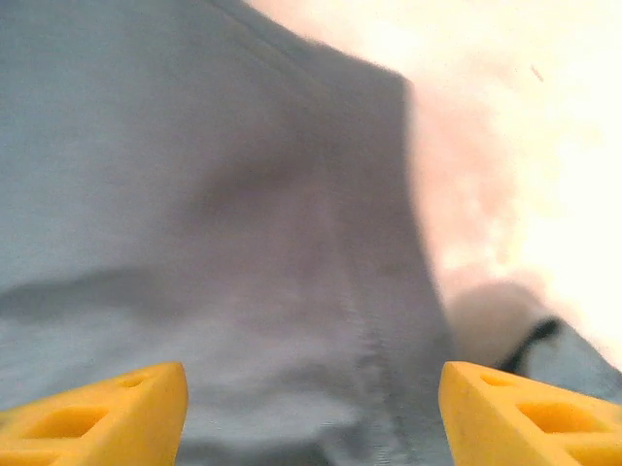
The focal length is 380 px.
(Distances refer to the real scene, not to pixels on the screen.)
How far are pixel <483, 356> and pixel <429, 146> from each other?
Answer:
7 cm.
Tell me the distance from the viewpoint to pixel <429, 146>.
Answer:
13 cm.
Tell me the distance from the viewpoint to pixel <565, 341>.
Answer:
12 cm.
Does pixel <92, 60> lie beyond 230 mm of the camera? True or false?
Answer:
False.
